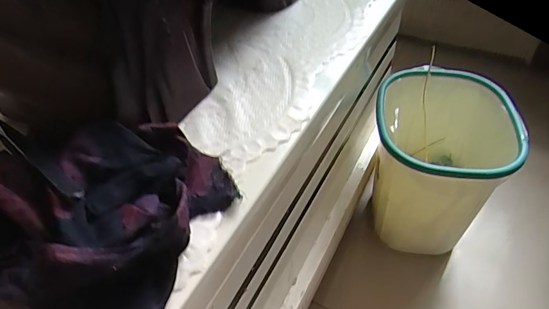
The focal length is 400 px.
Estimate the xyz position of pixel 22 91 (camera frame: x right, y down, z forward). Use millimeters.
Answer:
(-153, -38, 244)

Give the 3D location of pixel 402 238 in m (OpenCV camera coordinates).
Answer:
(0.229, 0.151, 0.717)

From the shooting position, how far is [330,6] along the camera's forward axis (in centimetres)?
36.5

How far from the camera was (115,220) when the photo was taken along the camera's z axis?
0.596 feet

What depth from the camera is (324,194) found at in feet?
2.355

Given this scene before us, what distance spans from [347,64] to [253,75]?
0.238ft

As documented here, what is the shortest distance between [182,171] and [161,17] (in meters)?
0.087

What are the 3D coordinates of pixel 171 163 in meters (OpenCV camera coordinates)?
(-0.054, 0.005, 0.209)

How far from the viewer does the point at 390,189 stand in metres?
0.628

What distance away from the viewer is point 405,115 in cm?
70.9

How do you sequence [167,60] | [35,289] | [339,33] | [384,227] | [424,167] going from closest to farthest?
[35,289], [167,60], [339,33], [424,167], [384,227]

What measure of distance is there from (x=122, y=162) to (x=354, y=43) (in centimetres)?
20.9

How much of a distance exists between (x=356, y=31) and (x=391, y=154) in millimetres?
300

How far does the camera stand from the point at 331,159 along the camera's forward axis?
53.3 centimetres

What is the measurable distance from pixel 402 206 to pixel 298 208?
23.9cm

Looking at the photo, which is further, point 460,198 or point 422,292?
point 422,292

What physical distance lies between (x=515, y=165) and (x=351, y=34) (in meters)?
0.354

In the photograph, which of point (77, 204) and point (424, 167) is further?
point (424, 167)

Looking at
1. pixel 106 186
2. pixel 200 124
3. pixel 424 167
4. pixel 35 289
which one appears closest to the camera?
pixel 35 289

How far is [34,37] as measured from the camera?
8.80 inches

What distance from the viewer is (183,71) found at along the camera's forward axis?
0.247 metres

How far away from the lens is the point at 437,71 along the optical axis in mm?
686

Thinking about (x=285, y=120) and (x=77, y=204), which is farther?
(x=285, y=120)
